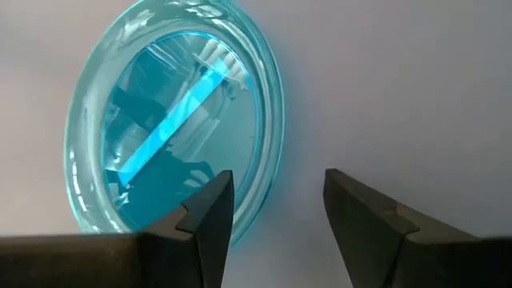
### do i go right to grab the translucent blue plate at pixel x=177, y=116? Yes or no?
no

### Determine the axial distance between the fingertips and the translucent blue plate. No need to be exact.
2 inches forward.

